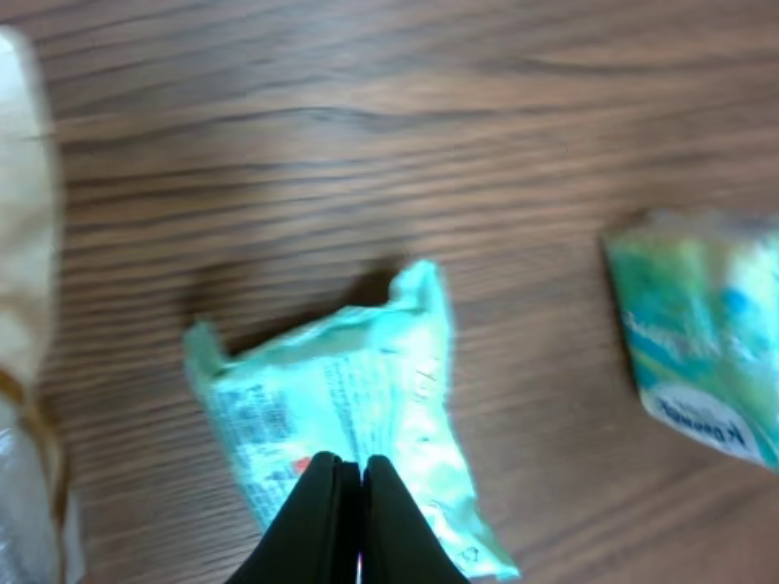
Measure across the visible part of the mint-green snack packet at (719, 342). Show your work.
Real span ≈ 7.7 cm
Edges: (709, 212), (729, 453)
Span in pixels = √((729 − 709)² + (453 − 212)²) = 242 px
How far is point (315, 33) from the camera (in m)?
0.147
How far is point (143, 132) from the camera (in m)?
0.143
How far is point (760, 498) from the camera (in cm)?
22.8
